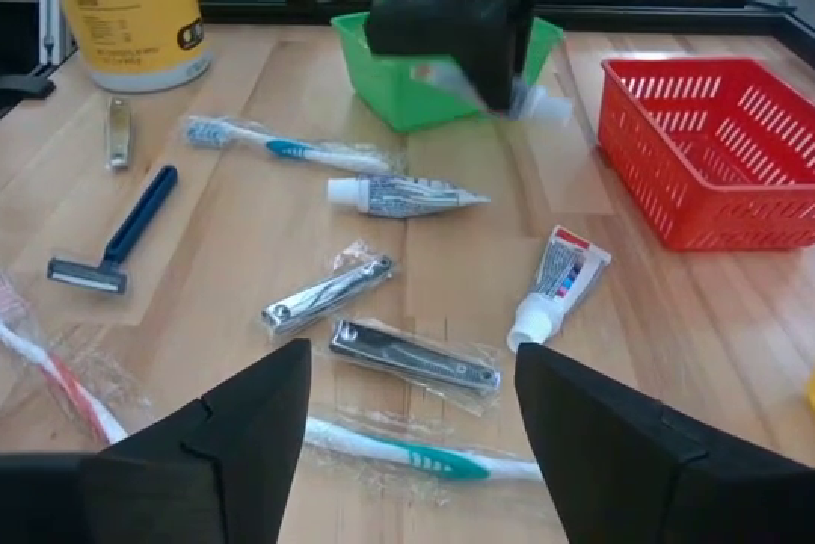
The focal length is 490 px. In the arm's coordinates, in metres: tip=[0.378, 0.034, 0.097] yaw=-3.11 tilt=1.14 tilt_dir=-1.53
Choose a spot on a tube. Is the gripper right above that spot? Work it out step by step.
Tube: at (400, 197)
Going straight down, the gripper lands at: (406, 524)
Offset right in the image ≈ 0.001 m
Offset up in the image ≈ 0.183 m
Image right, in the arm's axes = (cos(yaw), sin(yaw)) = (cos(-3.11), sin(-3.11)) = (-1.000, -0.032)
Image up, in the arm's axes = (-sin(yaw), cos(yaw)) = (0.032, -1.000)
Move = offset right × image right + offset up × image up = 0.001 × (-1.000, -0.032) + 0.183 × (0.032, -1.000) = (0.005, -0.183) m
New position = tip + move = (0.378, 0.034) + (0.005, -0.183) = (0.383, -0.149) m
Distance to move = √(0.005² + (-0.183)²) = 0.183 m
Lined up (within 0.02 m)? 0.183 ≥ 0.02, so no
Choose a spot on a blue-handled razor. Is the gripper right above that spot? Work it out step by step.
Blue-handled razor: at (101, 277)
Going straight down, the gripper lands at: (406, 524)
Offset right in the image ≈ -0.158 m
Offset up in the image ≈ 0.116 m
Image right, in the arm's axes = (cos(yaw), sin(yaw)) = (cos(-3.11), sin(-3.11)) = (-1.000, -0.032)
Image up, in the arm's axes = (-sin(yaw), cos(yaw)) = (0.032, -1.000)
Move = offset right × image right + offset up × image up = -0.158 × (-1.000, -0.032) + 0.116 × (0.032, -1.000) = (0.162, -0.111) m
New position = tip + move = (0.378, 0.034) + (0.162, -0.111) = (0.540, -0.077) m
Distance to move = √(0.162² + (-0.111)²) = 0.196 m
Lined up (within 0.02 m)? 0.196 ≥ 0.02, so no
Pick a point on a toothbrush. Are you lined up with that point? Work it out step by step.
Toothbrush: at (209, 130)
Going straight down, the gripper lands at: (406, 524)
Offset right in the image ≈ -0.140 m
Offset up in the image ≈ 0.269 m
Image right, in the arm's axes = (cos(yaw), sin(yaw)) = (cos(-3.11), sin(-3.11)) = (-1.000, -0.032)
Image up, in the arm's axes = (-sin(yaw), cos(yaw)) = (0.032, -1.000)
Move = offset right × image right + offset up × image up = -0.140 × (-1.000, -0.032) + 0.269 × (0.032, -1.000) = (0.149, -0.265) m
New position = tip + move = (0.378, 0.034) + (0.149, -0.265) = (0.527, -0.231) m
Distance to move = √(0.149² + (-0.265)²) = 0.304 m
Lined up (within 0.02 m)? 0.304 ≥ 0.02, so no
